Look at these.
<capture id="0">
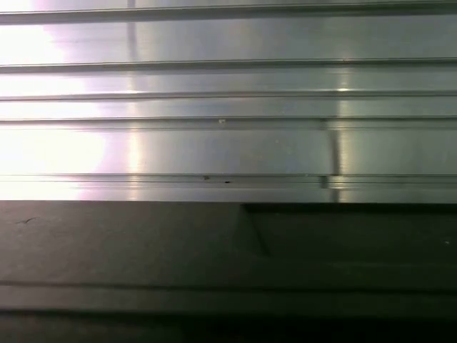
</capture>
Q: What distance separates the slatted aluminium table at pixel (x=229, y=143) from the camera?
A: Somewhere near 209 mm.
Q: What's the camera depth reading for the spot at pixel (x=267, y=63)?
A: The camera is 200 mm from the spot at pixel (x=267, y=63).
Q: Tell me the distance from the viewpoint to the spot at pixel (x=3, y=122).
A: Roughly 216 mm.
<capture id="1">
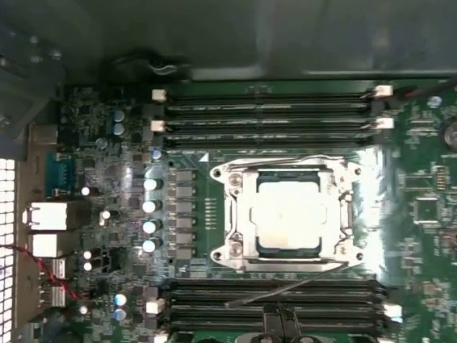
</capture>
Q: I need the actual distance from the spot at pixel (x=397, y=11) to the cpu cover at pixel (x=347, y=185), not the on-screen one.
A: It comes to 106 mm.
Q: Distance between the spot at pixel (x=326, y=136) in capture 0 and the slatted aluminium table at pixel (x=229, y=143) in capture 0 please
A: Best guess: 72 mm.
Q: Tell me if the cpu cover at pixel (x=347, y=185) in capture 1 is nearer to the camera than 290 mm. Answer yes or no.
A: Yes.
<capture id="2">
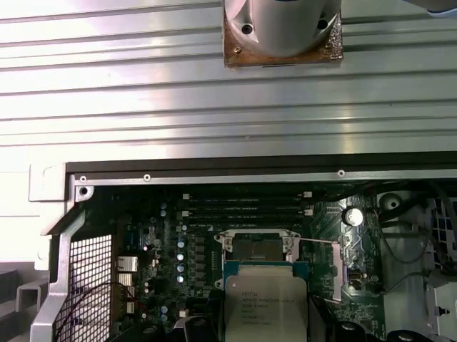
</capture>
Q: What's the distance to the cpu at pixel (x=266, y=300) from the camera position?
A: I'd say 154 mm.
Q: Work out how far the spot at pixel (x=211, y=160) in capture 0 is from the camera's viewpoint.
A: The camera is 211 mm from the spot at pixel (x=211, y=160) in capture 0.
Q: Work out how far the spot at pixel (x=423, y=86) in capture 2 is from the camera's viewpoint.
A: Close to 369 mm.
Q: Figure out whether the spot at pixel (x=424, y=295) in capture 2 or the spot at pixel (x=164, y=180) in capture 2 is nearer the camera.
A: The spot at pixel (x=164, y=180) in capture 2 is in front.
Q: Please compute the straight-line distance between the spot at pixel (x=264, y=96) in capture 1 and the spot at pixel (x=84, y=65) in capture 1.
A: Around 115 mm, point to point.
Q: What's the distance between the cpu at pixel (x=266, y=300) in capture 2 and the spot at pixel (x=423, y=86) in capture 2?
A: Just about 369 mm.
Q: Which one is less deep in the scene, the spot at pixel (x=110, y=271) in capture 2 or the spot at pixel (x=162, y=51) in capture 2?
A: Should be the spot at pixel (x=110, y=271) in capture 2.
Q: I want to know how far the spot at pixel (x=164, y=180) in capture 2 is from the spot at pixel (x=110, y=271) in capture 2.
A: approx 174 mm
